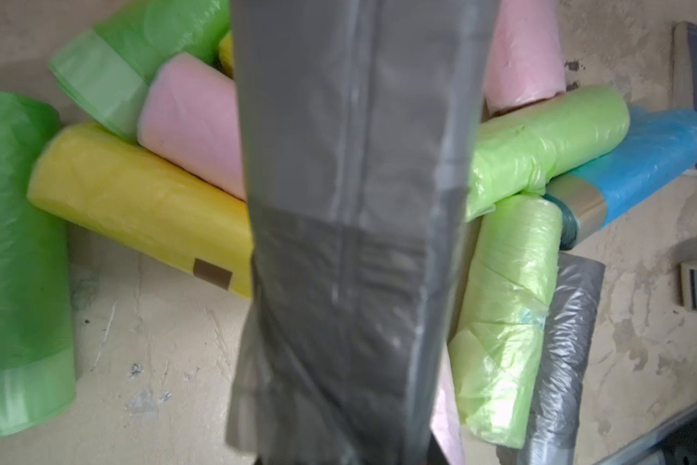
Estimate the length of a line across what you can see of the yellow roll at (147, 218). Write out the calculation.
Real size ≈ 4.2 cm
Edge pixels: (135, 248), (171, 165)
Apparent size = √((171 − 135)² + (248 − 165)²) = 90 px
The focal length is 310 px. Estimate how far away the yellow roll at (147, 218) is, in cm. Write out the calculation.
Depth = focal length × real size / apparent size = 310 × 4.2 / 90 = 14.5 cm
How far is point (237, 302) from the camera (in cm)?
19.5
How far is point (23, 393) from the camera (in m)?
0.137
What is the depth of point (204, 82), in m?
0.153
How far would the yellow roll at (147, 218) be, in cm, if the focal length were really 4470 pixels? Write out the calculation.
Depth = focal length × real size / apparent size = 4470 × 4.2 / 90 = 208.6 cm
